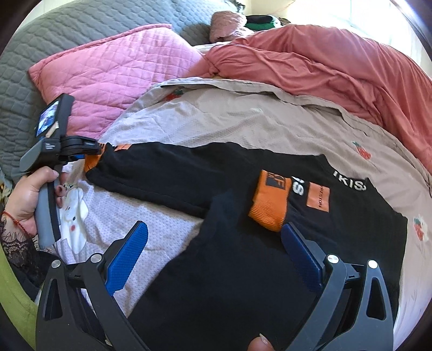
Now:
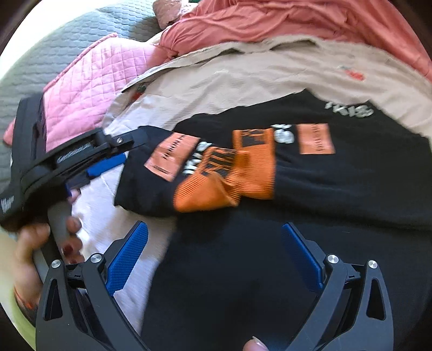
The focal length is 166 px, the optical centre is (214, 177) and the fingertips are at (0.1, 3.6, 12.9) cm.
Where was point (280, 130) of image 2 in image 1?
[297, 182]
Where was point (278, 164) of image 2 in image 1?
[289, 207]
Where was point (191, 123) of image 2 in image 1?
[226, 149]
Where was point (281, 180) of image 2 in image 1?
[289, 220]
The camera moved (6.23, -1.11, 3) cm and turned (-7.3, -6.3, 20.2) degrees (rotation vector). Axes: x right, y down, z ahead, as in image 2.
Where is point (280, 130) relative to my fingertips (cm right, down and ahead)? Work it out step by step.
In image 1: (297, 182)
Lens distortion: too large to triangulate
Depth by eye: about 18.7 cm
Right of the camera: about 8.1 cm
Down from the camera: about -5.8 cm
From the fingertips = (right, down, depth) - fingertips = (8.1, -5.8, 18.7) - (0.1, 3.6, 12.9) = (8.0, -9.4, 5.8) cm
Would closing now pinch that exact spot? no
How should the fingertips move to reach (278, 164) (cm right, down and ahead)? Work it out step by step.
In image 1: (289, 207)
Lens distortion: too large to triangulate
Depth by eye: about 17.0 cm
Right of the camera: about 7.0 cm
Down from the camera: about -1.5 cm
From the fingertips = (right, down, depth) - fingertips = (7.0, -1.5, 17.0) - (0.1, 3.6, 12.9) = (6.9, -5.1, 4.1) cm
Would closing now pinch that exact spot? no
